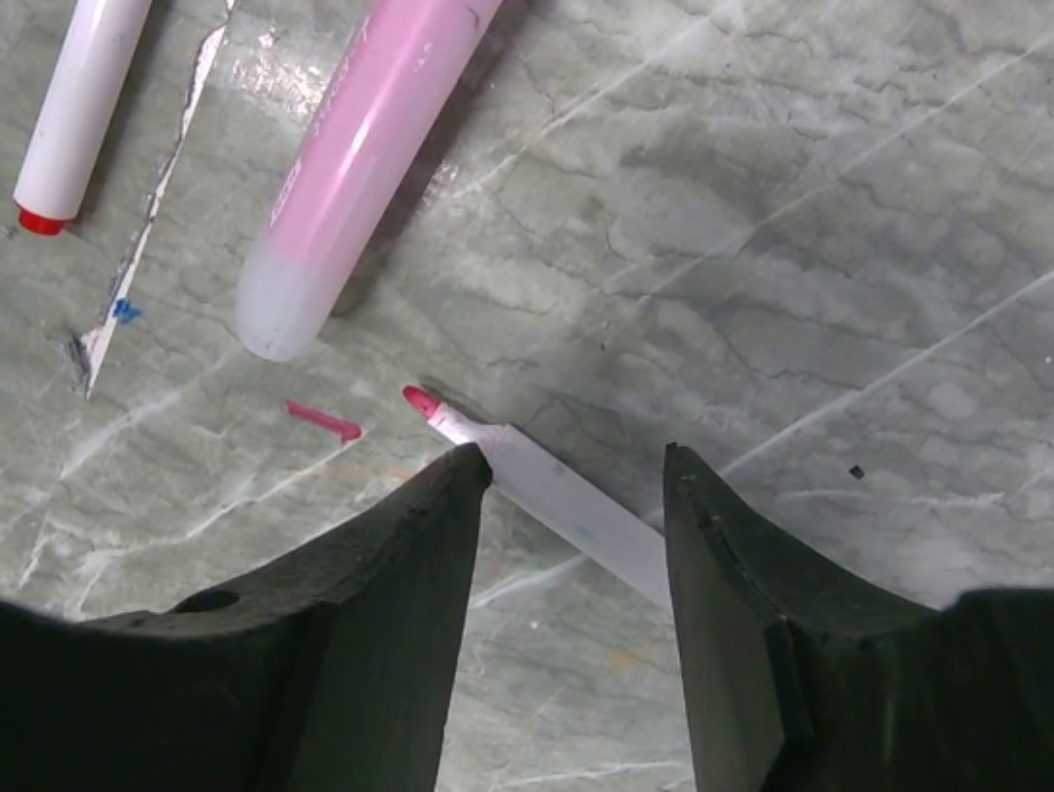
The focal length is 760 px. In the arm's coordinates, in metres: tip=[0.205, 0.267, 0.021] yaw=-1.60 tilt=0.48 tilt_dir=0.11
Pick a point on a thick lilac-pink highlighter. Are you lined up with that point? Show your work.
Thick lilac-pink highlighter: pixel (379, 122)
Going straight down, the gripper lands at: (574, 437)
Error right in the image ≈ -0.028 m
Error up in the image ≈ 0.064 m
Image right, in the arm's axes = (cos(yaw), sin(yaw)) = (cos(-1.60), sin(-1.60)) = (-0.029, -1.000)
Image up, in the arm's axes = (-sin(yaw), cos(yaw)) = (1.000, -0.029)
Move = error right × image right + error up × image up = -0.028 × (-0.029, -1.000) + 0.064 × (1.000, -0.029) = (0.065, 0.026) m
New position = tip + move = (0.205, 0.267) + (0.065, 0.026) = (0.270, 0.293) m
Length of the move = √(0.065² + 0.026²) = 0.070 m
Lined up (within 0.02 m)? 0.070 ≥ 0.02, so no
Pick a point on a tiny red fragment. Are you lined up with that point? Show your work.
Tiny red fragment: pixel (325, 422)
Going straight down, the gripper lands at: (574, 437)
Error right in the image ≈ -0.054 m
Error up in the image ≈ 0.001 m
Image right, in the arm's axes = (cos(yaw), sin(yaw)) = (cos(-1.60), sin(-1.60)) = (-0.029, -1.000)
Image up, in the arm's axes = (-sin(yaw), cos(yaw)) = (1.000, -0.029)
Move = error right × image right + error up × image up = -0.054 × (-0.029, -1.000) + 0.001 × (1.000, -0.029) = (0.003, 0.054) m
New position = tip + move = (0.205, 0.267) + (0.003, 0.054) = (0.208, 0.321) m
Length of the move = √(0.003² + 0.054²) = 0.054 m
Lined up (within 0.02 m)? 0.054 ≥ 0.02, so no
